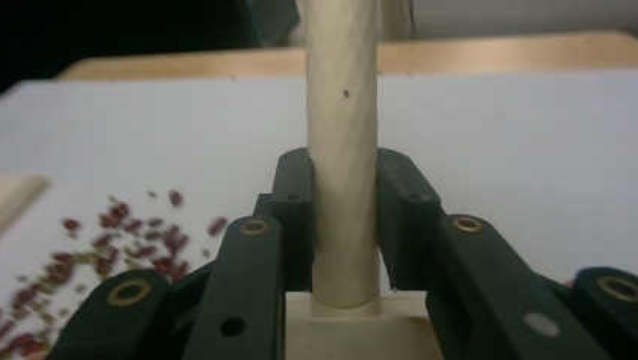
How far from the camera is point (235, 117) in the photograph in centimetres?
33.6

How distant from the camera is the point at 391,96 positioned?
1.001ft

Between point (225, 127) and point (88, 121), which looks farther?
point (88, 121)

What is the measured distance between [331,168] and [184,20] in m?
1.409

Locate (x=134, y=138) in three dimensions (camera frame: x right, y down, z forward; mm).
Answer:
(-197, -44, 349)

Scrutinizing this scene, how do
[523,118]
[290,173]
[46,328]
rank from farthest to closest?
1. [523,118]
2. [46,328]
3. [290,173]

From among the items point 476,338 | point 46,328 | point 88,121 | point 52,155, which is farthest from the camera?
point 88,121

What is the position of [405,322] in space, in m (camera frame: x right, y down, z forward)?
(0.021, 0.035, 0.081)

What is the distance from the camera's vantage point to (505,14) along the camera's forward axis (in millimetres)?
1223

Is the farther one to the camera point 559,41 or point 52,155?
point 52,155

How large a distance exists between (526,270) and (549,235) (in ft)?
0.519

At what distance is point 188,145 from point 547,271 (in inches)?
11.72

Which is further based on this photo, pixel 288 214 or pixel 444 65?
pixel 444 65

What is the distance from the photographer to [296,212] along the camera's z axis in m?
0.075

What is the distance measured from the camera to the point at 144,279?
0.197 ft

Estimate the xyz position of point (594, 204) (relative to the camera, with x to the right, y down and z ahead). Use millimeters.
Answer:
(162, 15, 193)

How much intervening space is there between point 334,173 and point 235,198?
0.182 meters

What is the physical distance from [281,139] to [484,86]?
0.184 metres

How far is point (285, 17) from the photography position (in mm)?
1878

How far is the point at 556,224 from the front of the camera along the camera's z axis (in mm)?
189

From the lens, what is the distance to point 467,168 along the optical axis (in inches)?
9.07

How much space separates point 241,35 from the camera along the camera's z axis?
152.4 cm

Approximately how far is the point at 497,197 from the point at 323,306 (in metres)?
0.168
